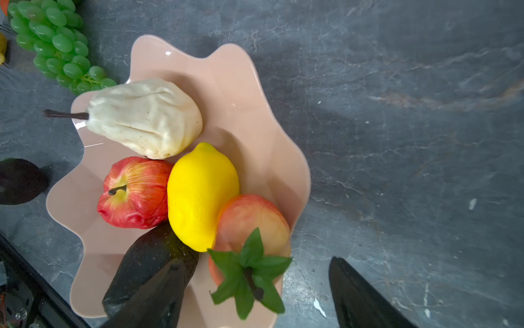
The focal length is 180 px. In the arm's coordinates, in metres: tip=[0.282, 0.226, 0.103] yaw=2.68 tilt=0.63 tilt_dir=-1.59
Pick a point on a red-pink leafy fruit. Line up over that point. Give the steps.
Red-pink leafy fruit: at (252, 219)
Spot straight below the gripper: (253, 267)
Gap right in the picture ≈ -0.002 m
Gap up in the picture ≈ 0.021 m
Picture right, in the arm's axes = (cos(yaw), sin(yaw)) = (cos(2.68), sin(2.68)) = (-0.895, 0.445)
Picture up, in the arm's axes = (-sin(yaw), cos(yaw)) = (-0.445, -0.895)
Move = gap right × picture right + gap up × picture up = -0.002 × (-0.895, 0.445) + 0.021 × (-0.445, -0.895) = (-0.008, -0.020) m
New position = tip + move = (0.282, 0.226) + (-0.008, -0.020) = (0.274, 0.206) m
Length of the move = √((-0.008)² + (-0.020)²) = 0.022 m
Lined up before the move (within 0.02 m)? 0.022 ≥ 0.02, so no
